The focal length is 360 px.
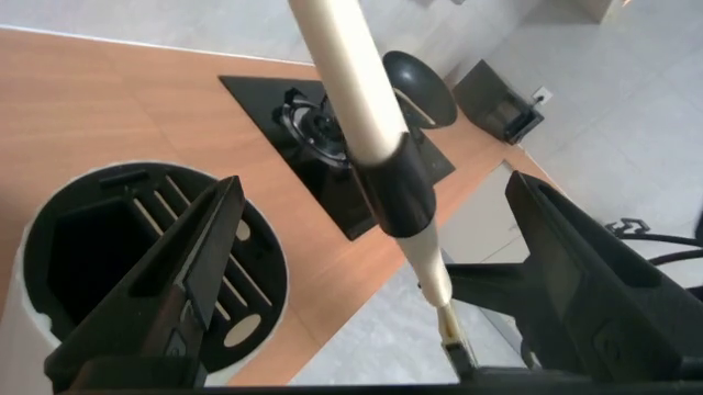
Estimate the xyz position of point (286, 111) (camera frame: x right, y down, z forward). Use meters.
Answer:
(-0.109, -0.159, 0.638)

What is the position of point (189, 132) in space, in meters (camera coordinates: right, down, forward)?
(-0.215, -0.094, 0.488)

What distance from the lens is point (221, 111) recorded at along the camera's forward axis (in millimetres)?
547

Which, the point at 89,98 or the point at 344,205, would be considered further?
the point at 344,205

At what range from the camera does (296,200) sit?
550 mm

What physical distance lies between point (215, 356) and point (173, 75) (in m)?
0.48

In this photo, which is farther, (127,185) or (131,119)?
(131,119)

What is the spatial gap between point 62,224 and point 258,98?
483 millimetres

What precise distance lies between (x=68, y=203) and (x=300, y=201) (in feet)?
1.25

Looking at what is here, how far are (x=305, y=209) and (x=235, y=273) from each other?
34.0 centimetres

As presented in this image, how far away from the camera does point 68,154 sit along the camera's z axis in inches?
14.59

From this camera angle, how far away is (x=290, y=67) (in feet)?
2.47

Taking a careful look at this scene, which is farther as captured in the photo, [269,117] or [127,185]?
[269,117]

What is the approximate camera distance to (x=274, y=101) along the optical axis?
2.103ft

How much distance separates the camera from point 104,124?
414 mm

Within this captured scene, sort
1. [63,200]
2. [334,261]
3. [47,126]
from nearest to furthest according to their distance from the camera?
[63,200] < [47,126] < [334,261]

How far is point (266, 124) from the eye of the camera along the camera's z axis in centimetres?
59.3

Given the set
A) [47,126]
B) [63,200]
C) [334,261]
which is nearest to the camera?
[63,200]

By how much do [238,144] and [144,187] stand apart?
33.4cm

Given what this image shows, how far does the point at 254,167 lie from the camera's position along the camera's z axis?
528 millimetres

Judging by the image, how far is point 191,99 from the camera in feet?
1.72

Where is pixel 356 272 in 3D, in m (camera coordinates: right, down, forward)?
(0.013, 0.111, 0.555)

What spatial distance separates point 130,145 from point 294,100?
0.32 metres
